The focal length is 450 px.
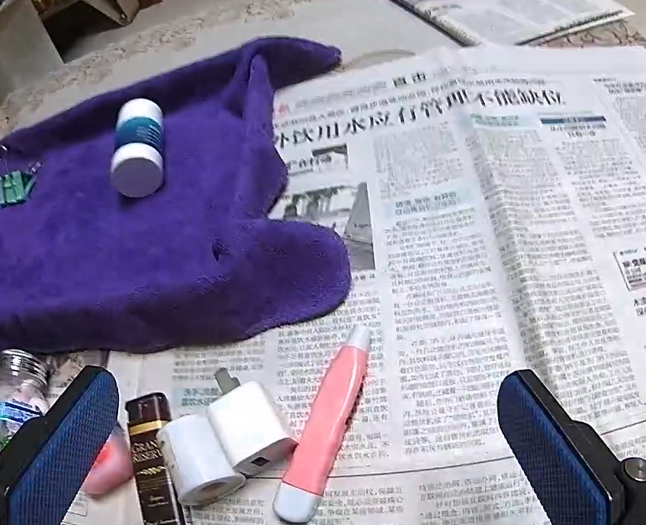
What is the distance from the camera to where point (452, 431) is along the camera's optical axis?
16.8 cm

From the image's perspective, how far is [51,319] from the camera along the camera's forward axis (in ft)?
0.682

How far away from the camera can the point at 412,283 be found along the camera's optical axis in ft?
0.685

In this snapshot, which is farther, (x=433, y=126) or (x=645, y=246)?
(x=433, y=126)

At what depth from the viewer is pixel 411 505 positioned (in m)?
0.155

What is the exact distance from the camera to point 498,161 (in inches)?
9.14

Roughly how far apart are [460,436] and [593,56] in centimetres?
29.3

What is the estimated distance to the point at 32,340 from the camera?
223 millimetres

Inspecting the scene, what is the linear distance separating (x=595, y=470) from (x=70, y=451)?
105 millimetres

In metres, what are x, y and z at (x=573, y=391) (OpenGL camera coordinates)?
(0.105, -0.055, -0.160)

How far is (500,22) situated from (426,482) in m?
0.340

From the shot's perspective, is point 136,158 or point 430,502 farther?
point 136,158

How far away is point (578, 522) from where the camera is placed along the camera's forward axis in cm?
6.4

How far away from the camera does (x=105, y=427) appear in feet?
0.316

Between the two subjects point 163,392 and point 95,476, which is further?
point 163,392

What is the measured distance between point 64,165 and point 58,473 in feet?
1.132

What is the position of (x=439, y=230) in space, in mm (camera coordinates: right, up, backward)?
(59, 16, -222)

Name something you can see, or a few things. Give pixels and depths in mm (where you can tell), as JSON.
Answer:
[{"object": "white charger plug", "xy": [248, 426], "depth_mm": 162}, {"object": "brown bottle", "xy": [158, 473], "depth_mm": 172}, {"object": "white roll", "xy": [197, 456], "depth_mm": 158}, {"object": "teal binder clip", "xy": [12, 187], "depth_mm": 327}, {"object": "clear glass jar", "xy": [12, 393]}]
